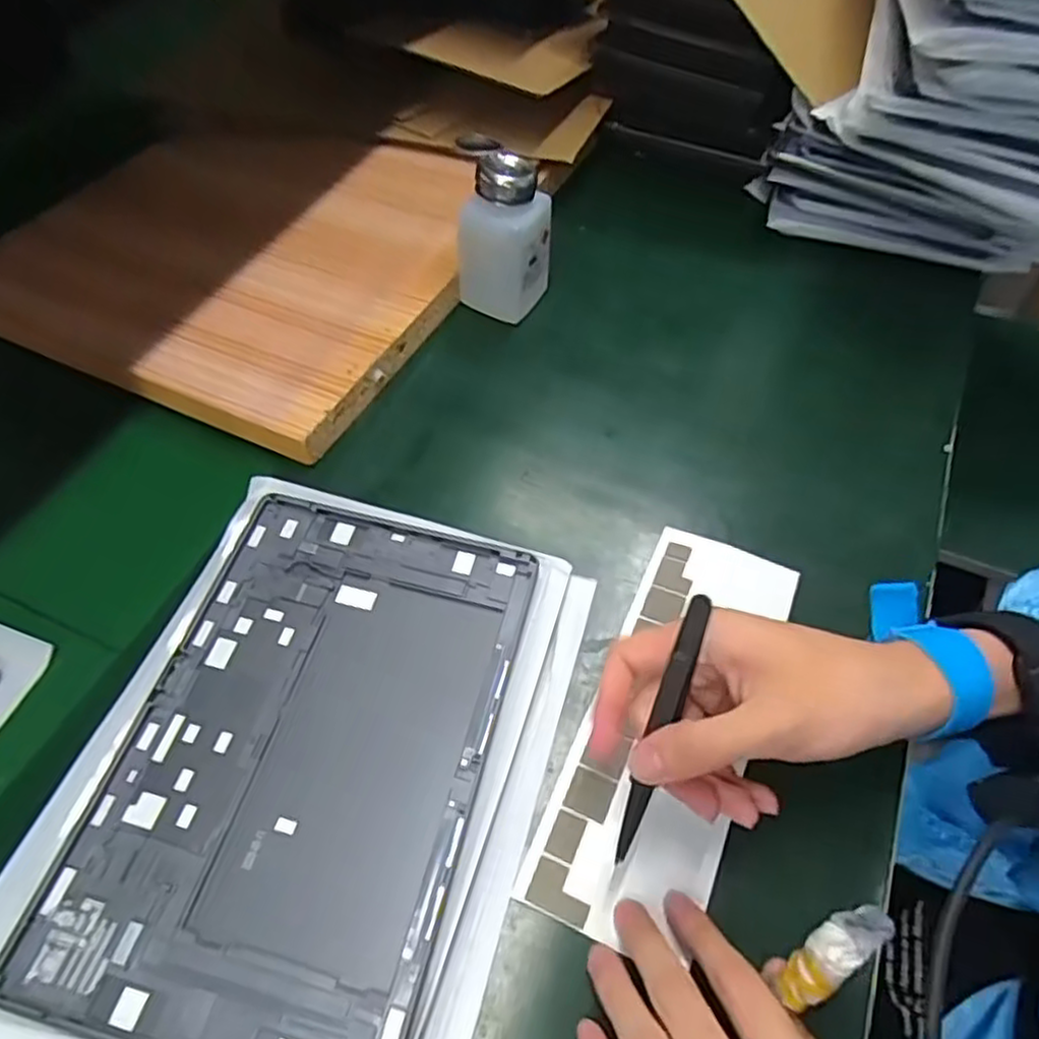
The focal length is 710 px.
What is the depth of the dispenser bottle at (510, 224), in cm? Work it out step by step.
Opposite edges: (509, 150), (503, 323)
True size ≈ 12.4 cm
Size in pixels = √((509 − 503)² + (323 − 150)²) = 173 px
Depth = focal length × true size / size in pixels = 710 × 12.4 / 173 = 50.9 cm
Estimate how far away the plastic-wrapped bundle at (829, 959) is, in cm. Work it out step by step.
Opposite edges: (776, 998), (885, 912)
True size ≈ 5.1 cm
Size in pixels = √((885 − 776)² + (998 − 912)²) = 139 px
Depth = focal length × true size / size in pixels = 710 × 5.1 / 139 = 26.1 cm
